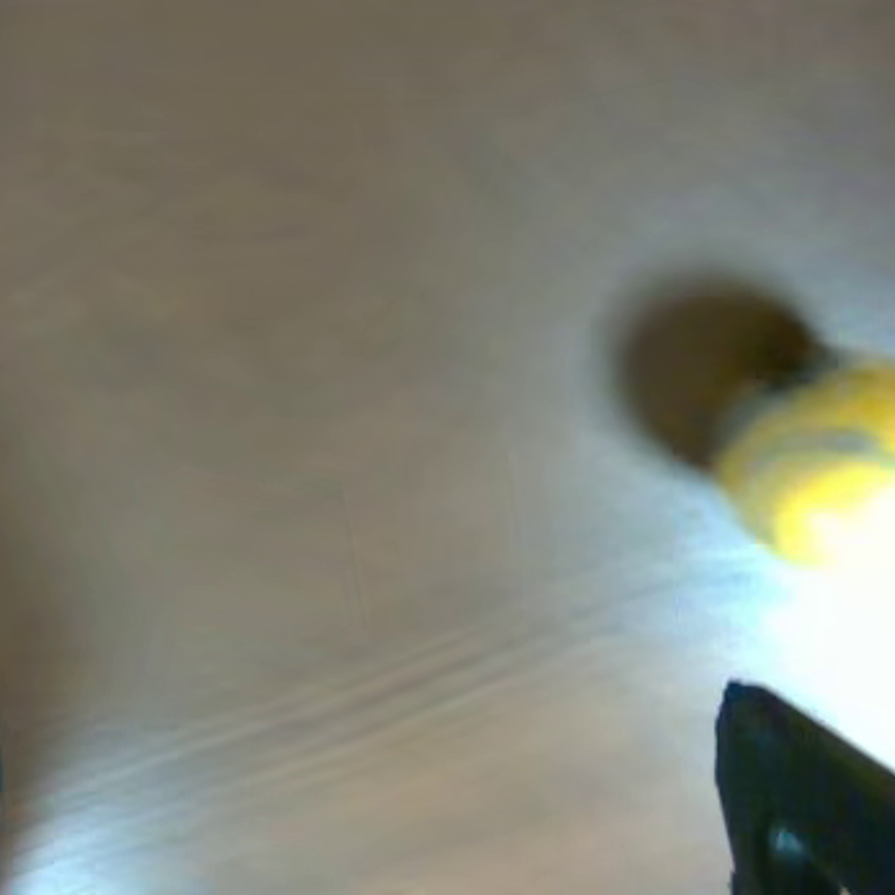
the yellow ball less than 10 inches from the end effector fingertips yes
